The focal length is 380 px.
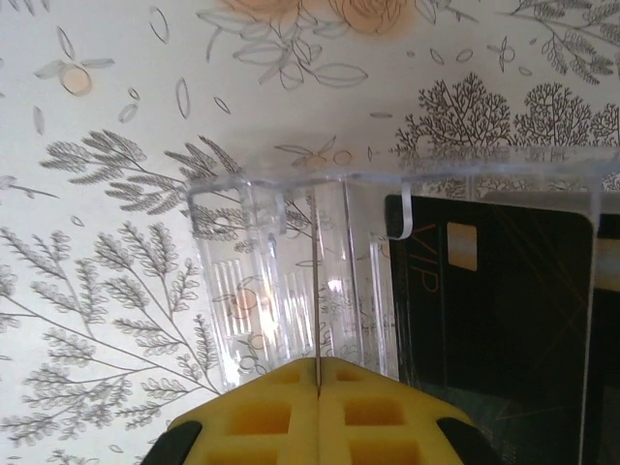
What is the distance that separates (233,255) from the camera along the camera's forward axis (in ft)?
0.497

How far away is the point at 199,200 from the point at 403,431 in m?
0.111

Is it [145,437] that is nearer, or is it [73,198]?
[73,198]

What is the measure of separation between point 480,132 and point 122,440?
0.662 feet

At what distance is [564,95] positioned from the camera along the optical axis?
16.6 cm

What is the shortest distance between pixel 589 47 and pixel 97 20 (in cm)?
19.7

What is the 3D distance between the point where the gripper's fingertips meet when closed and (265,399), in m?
0.025

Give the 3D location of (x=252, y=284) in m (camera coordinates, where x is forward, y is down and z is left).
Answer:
(0.156, 0.021, 0.025)

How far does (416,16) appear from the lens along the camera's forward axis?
0.145m

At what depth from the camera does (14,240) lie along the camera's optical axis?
0.134 metres

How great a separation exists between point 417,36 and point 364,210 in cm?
7.1

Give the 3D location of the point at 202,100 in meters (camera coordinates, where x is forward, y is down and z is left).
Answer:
(0.137, -0.048, 0.040)

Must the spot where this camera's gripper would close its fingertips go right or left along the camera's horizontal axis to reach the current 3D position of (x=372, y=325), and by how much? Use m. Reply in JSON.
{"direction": "right", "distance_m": 0.024}

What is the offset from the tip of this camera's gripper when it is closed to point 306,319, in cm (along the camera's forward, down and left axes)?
(6.9, 0.2, 0.4)

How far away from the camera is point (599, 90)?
16.9cm

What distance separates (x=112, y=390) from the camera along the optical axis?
0.503 feet

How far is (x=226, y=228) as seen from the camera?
14.8 cm

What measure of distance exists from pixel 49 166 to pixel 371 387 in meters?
0.130

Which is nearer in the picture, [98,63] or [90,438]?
[98,63]

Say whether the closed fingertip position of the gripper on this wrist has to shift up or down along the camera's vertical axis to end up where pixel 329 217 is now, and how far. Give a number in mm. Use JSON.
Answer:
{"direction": "up", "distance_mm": 42}

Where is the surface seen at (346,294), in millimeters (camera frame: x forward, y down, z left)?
(157, 26, -14)

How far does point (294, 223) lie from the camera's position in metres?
0.153

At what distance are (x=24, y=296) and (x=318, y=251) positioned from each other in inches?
4.40

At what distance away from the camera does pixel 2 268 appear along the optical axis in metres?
0.135
